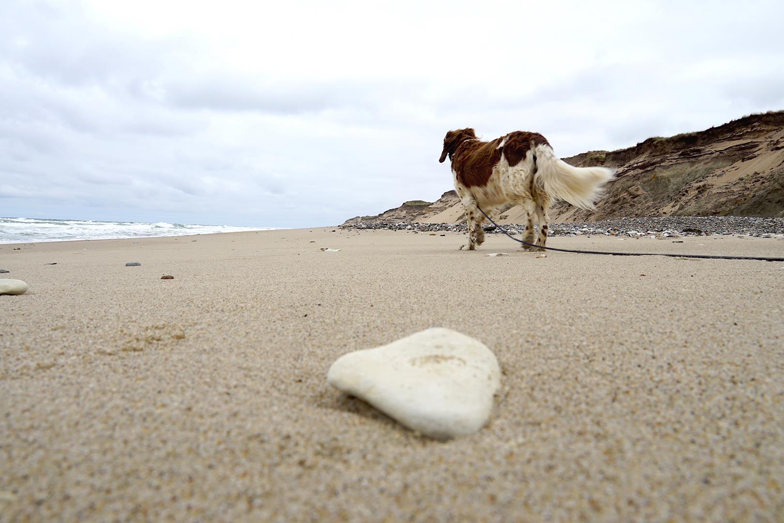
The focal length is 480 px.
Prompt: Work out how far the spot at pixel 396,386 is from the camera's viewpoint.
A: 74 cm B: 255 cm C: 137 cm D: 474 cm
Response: A

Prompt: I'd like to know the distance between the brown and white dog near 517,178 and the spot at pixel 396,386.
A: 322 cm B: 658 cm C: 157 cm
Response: C

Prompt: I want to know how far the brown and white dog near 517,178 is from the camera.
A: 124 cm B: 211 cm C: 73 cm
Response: B

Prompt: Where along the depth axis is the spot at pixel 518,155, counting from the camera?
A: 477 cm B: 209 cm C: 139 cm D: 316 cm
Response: B

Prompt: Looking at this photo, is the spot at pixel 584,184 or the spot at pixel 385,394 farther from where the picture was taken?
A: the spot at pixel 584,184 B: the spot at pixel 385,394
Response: A

